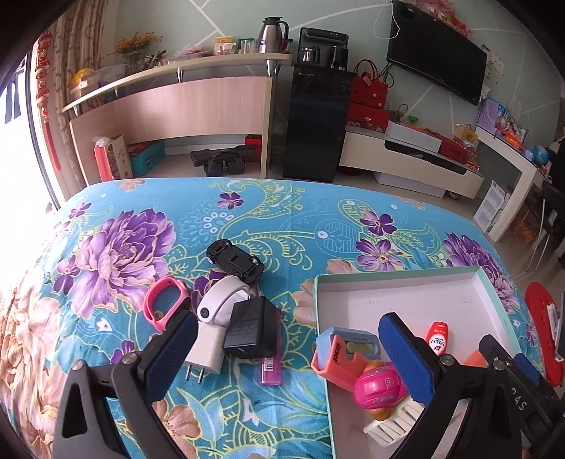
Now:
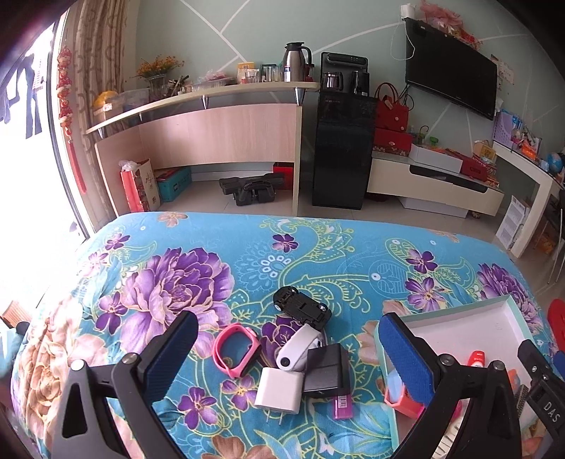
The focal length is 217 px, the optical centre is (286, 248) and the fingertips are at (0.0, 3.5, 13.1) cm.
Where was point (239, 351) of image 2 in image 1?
[170, 304]
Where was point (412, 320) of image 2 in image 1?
[361, 280]
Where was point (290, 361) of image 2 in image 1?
[209, 312]
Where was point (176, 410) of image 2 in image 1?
[108, 364]
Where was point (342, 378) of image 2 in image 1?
[262, 334]
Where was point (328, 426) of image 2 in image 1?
[254, 392]
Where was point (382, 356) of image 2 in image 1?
[316, 317]
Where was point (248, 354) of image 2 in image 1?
[174, 306]
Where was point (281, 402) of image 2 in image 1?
[201, 357]
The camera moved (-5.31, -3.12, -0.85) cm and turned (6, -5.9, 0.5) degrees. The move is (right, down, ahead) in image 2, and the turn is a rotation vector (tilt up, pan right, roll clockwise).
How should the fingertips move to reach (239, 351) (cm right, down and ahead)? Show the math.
Same point in image 1: (170, 304)
Lens distortion: too large to triangulate
Depth ≈ 22.4 cm
Right of the camera ≈ -5.4 cm
Down from the camera ≈ 11.7 cm
Offset = (right, down, depth) - fingertips = (-5.4, 11.7, 22.4) - (0.0, 3.5, 13.1) = (-5.4, 8.2, 9.3) cm
Between the fingers? no
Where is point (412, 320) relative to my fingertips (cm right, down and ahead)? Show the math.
Same point in image 1: (361, 280)
Lens distortion: too large to triangulate
Depth ≈ 22.8 cm
Right of the camera ≈ 15.8 cm
Down from the camera ≈ 8.9 cm
Offset = (right, down, depth) - fingertips = (15.8, 8.9, 22.8) - (0.0, 3.5, 13.1) = (15.8, 5.4, 9.7) cm
Between the fingers? no
